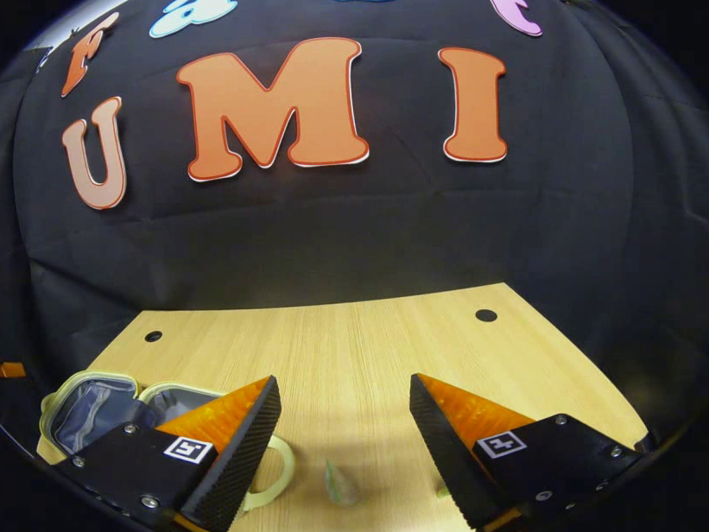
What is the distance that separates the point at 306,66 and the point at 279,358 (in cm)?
64.5

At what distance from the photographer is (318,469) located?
27.9cm

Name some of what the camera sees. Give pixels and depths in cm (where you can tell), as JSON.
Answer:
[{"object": "suitcase", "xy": [101, 408]}, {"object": "bench", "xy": [335, 347], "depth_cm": 53.9}]

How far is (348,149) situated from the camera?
48.8cm

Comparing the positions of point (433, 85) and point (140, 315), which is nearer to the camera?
point (433, 85)

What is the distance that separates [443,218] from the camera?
1.951 feet

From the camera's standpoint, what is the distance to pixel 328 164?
19.76 inches

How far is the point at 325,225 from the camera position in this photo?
57.9cm

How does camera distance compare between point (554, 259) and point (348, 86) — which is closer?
point (348, 86)

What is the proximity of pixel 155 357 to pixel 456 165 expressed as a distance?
843mm

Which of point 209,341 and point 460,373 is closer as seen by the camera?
point 460,373

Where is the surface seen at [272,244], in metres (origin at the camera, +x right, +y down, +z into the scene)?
(-0.180, -0.053, 0.593)

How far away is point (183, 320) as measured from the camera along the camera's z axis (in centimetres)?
64.4

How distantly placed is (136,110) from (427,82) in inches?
24.07

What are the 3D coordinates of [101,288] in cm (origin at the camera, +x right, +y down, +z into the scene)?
(-77.3, 8.8, 58.5)

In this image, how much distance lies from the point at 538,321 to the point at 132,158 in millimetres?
1015

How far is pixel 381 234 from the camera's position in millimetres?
604

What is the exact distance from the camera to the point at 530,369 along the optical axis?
1.338 feet
